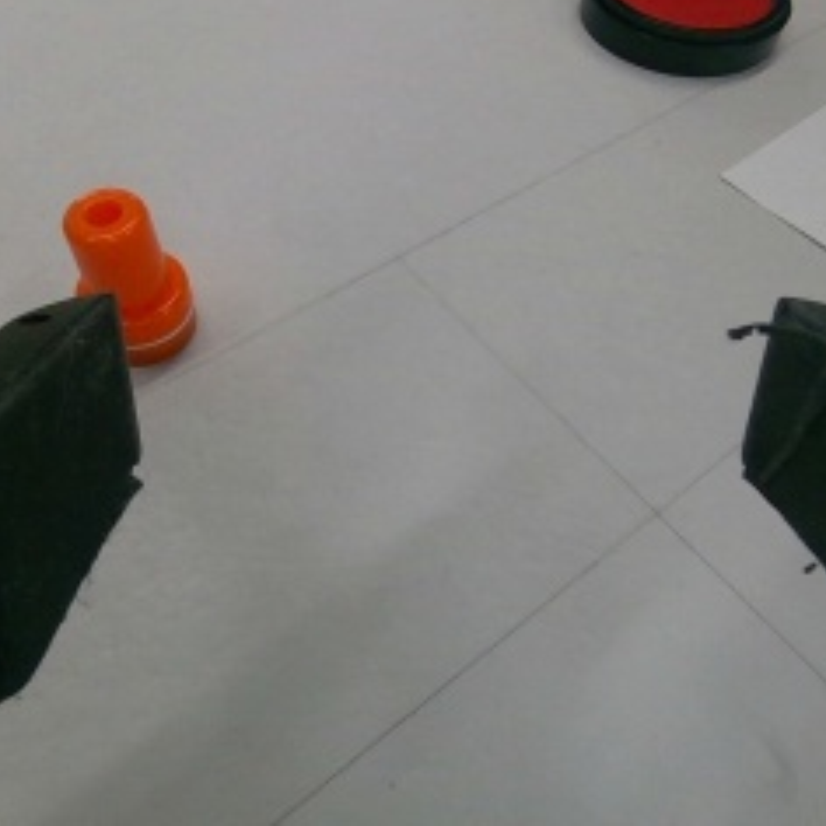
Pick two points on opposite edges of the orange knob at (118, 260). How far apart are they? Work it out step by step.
Actual size ≈ 4.0 cm
Endpoints: (80, 197), (175, 353)
Size in pixels = √((175 - 80)² + (353 - 197)²) = 183 px
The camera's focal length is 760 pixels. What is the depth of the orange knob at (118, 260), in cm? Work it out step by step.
Distance = focal length × actual size / size in pixels = 760 × 4.0 / 183 = 16.6 cm
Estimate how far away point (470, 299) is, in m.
0.194
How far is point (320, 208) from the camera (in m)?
0.210
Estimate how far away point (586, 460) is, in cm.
17.0
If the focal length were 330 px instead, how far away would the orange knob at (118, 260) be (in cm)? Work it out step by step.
Distance = focal length × actual size / size in pixels = 330 × 4.0 / 183 = 7.2 cm
